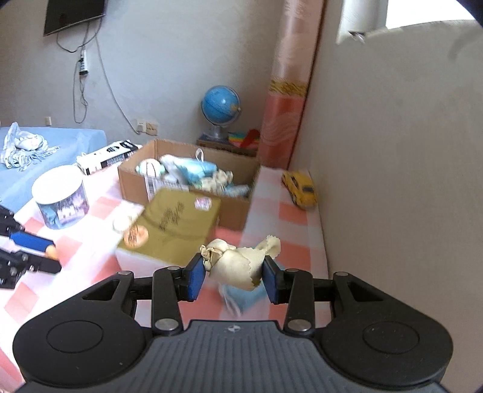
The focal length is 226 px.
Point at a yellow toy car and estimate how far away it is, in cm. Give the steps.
Pixel: (300, 189)
Edges: (289, 195), (312, 181)
Size in the image = sqrt((312 - 289)^2 + (195 - 181)^2) = 27 px
Actual size: about 5.6 cm
Depth = focal length * actual size / size in the image = 226 * 5.6 / 27 = 46.9 cm
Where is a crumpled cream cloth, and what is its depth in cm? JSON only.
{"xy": [238, 263], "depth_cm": 12.5}
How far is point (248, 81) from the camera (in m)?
1.130
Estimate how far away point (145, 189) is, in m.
0.346
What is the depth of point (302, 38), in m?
0.638
